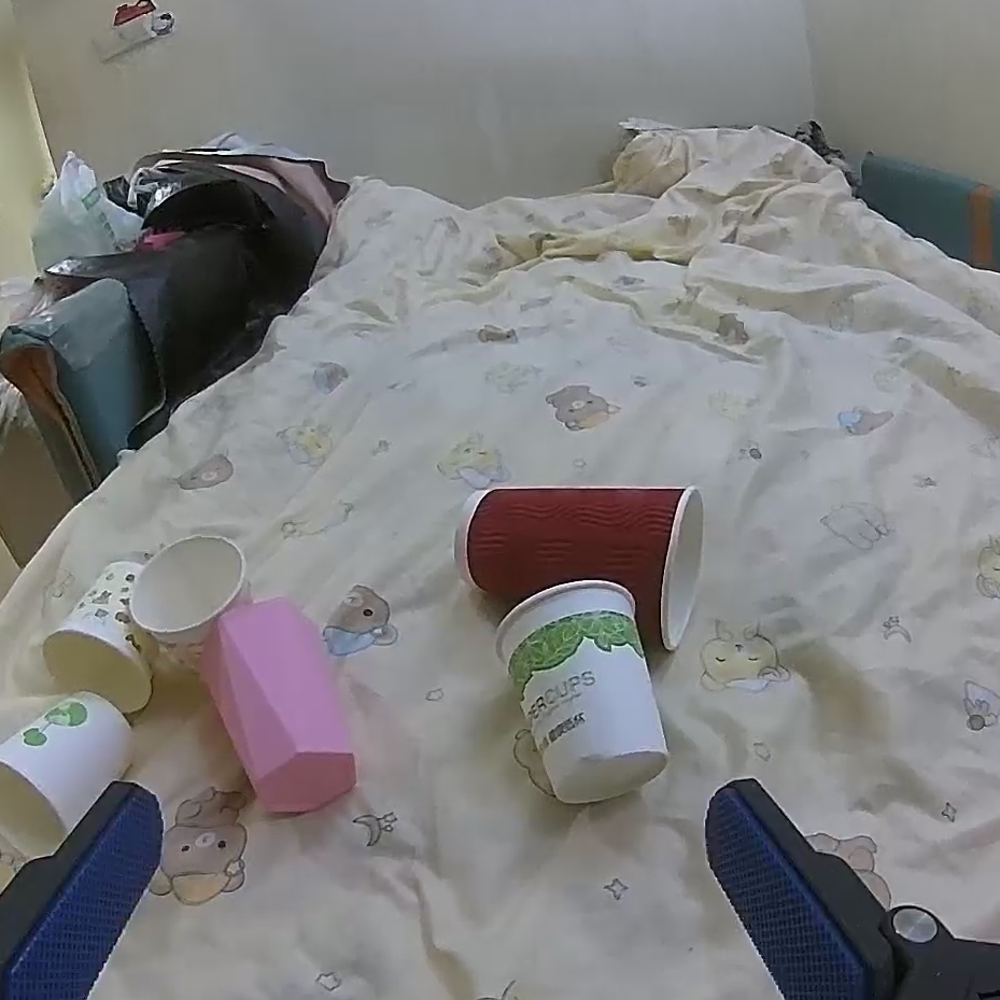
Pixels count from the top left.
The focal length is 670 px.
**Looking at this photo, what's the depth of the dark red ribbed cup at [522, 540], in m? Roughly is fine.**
0.35 meters.

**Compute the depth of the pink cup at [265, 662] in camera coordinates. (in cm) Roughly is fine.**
31 centimeters.

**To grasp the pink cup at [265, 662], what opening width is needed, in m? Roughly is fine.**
0.06 meters.

